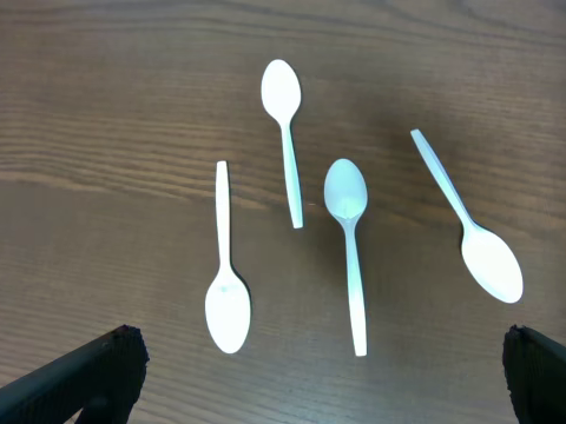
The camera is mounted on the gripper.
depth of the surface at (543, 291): 279 mm.
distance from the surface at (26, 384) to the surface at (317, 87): 353 mm.
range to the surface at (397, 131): 346 mm.
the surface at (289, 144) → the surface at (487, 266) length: 201 mm.
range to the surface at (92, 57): 445 mm.
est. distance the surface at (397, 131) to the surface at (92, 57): 347 mm.
